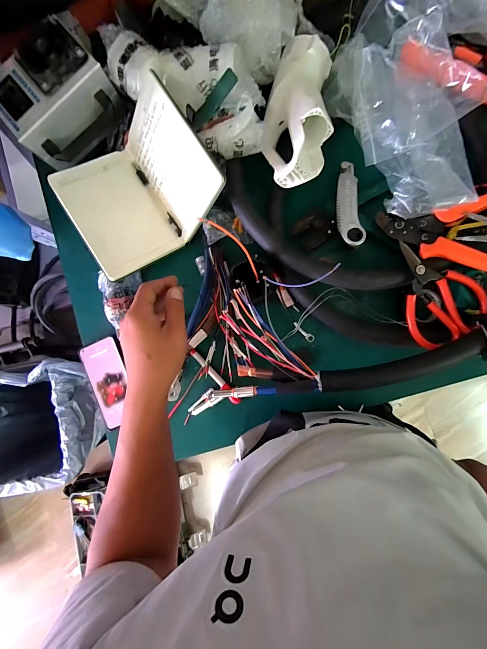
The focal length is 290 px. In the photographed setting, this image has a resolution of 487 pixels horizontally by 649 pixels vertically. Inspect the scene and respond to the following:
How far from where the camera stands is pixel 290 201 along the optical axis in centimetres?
50.4

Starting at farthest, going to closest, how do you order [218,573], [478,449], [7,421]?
[478,449], [7,421], [218,573]

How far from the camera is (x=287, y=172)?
0.44 metres

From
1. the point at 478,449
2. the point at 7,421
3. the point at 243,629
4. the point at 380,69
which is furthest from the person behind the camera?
the point at 478,449

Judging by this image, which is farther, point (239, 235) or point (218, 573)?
point (239, 235)

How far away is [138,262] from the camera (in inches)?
19.91

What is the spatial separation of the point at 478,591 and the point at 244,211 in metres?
0.48

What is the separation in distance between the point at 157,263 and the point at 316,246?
0.29 metres

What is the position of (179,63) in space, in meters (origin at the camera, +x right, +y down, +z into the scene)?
(-0.096, -0.393, 0.442)

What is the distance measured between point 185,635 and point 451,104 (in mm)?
610

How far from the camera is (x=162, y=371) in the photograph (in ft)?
1.01

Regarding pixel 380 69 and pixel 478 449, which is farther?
pixel 478 449

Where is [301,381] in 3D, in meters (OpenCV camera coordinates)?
(0.085, 0.085, 0.432)

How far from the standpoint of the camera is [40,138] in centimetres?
47.6

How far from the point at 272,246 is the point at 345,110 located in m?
0.25

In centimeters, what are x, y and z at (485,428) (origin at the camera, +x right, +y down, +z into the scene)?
(101.4, 43.7, 123.2)

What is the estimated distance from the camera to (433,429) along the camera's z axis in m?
1.23

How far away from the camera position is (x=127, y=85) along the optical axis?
0.48 m

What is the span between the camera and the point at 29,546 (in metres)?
1.41

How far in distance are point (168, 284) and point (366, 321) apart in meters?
0.33

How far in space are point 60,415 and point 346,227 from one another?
35.51 inches

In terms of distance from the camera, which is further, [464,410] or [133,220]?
[464,410]

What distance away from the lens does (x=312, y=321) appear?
0.50 meters
